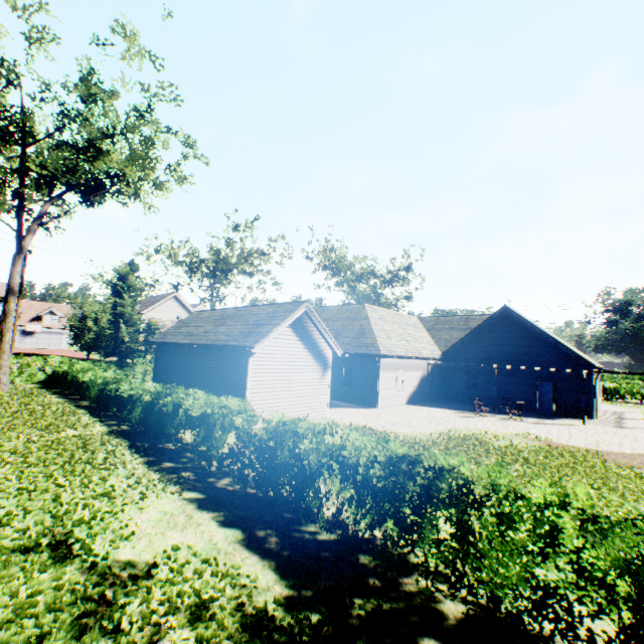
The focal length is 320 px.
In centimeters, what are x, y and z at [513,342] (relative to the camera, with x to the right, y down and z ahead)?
(1461, 157, 2455)

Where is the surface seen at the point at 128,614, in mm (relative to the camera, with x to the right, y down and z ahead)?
(-2165, 3268, 3600)

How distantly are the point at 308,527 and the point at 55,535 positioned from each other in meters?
3.99

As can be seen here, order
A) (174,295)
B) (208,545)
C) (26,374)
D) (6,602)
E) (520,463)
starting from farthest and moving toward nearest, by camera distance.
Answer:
(174,295)
(26,374)
(520,463)
(208,545)
(6,602)

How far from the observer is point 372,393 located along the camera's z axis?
20.9m

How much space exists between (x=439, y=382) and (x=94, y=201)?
31215mm

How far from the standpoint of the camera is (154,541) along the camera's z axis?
5.14 meters

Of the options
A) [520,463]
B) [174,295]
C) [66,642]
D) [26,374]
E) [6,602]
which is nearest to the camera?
[66,642]

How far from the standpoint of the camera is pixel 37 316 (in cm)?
5294

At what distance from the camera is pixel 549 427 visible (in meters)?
17.7

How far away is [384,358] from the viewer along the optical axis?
21.2 metres

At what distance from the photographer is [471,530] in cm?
416

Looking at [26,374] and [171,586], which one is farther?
[26,374]

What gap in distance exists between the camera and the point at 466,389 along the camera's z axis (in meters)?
26.5

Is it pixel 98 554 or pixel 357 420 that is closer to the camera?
pixel 98 554

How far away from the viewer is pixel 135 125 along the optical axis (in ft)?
67.9

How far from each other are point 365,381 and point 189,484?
15.1m

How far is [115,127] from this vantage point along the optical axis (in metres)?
18.6

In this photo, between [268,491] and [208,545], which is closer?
[208,545]

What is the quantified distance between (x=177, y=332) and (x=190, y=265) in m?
15.9

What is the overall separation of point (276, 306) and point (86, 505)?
38.0 feet

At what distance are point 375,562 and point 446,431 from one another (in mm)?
11311

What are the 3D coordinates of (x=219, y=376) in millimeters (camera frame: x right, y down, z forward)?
(-4726, 2537, 14898)
